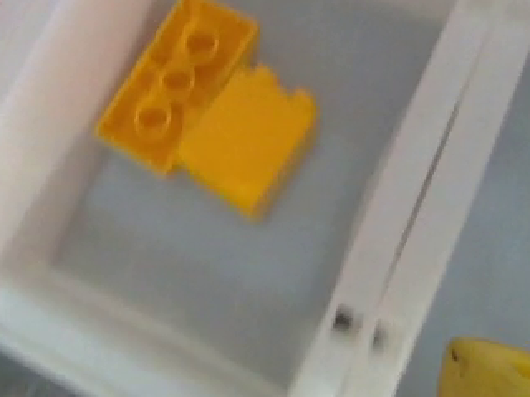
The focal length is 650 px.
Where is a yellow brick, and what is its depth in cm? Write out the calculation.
Pixel: (249, 139)
Opposite edges: (213, 190), (282, 87)
Size in pixels = √((282 − 213)² + (190 − 87)²) = 124 px
Real size ≈ 4.1 cm
Depth = focal length × real size ÷ size in pixels = 650 × 4.1 ÷ 124 = 21.5 cm
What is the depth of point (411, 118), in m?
0.162
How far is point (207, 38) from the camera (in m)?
0.234
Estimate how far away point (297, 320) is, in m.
0.226
